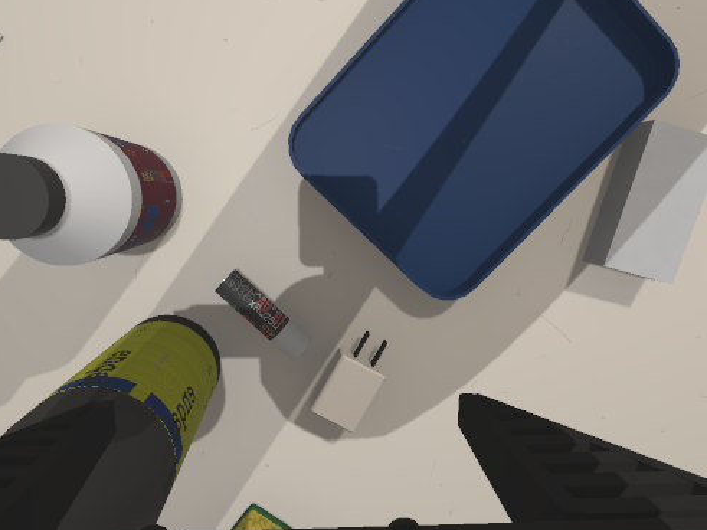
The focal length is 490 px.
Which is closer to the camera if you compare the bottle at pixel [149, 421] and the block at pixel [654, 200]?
The bottle.
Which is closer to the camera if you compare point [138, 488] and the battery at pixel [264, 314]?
Point [138, 488].
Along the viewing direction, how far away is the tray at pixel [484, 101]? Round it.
Approximately 30 centimeters.
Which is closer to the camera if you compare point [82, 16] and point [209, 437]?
Point [82, 16].
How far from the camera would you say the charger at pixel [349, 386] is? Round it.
Approximately 30 centimeters.
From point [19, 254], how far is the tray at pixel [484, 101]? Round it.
Approximately 30 centimeters.
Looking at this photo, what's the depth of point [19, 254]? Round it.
Approximately 29 centimeters.
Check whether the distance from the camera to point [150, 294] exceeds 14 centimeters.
Yes.
